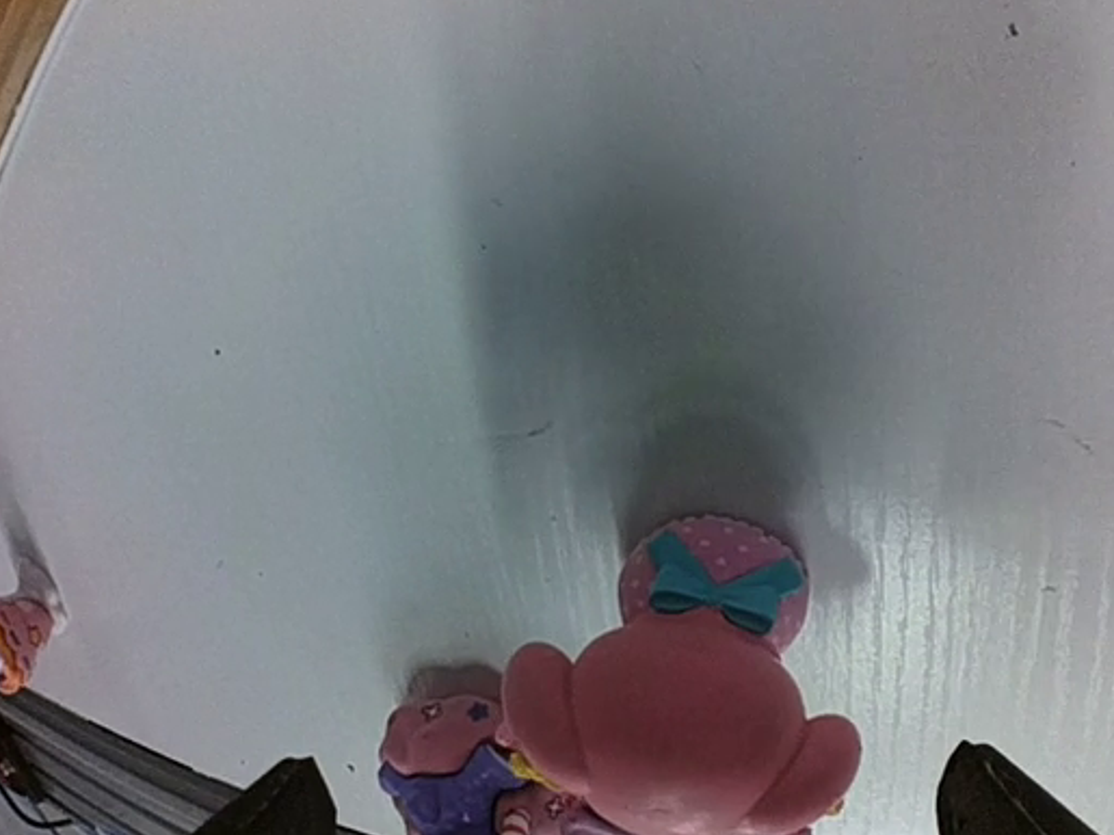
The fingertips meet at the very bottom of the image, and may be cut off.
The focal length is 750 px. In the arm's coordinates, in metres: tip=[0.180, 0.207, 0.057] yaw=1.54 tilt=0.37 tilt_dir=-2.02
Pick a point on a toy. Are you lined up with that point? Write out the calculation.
Toy: at (678, 730)
Going straight down, the gripper lands at: (648, 773)
Gap right in the picture ≈ 0.004 m
Gap up in the picture ≈ 0.005 m
Picture right, in the arm's axes = (cos(yaw), sin(yaw)) = (cos(1.54), sin(1.54)) = (0.031, 1.000)
Picture up, in the arm's axes = (-sin(yaw), cos(yaw)) = (-1.000, 0.031)
Move = gap right · picture right + gap up · picture up = 0.004 · (0.031, 1.000) + 0.005 · (-1.000, 0.031) = (-0.005, 0.004) m
Goal = tip + move = (0.180, 0.207) + (-0.005, 0.004) = (0.175, 0.211) m
Length of the move = √((-0.005)² + 0.004²) = 0.006 m
Lined up (within 0.02 m)? 0.006 < 0.02, so yes
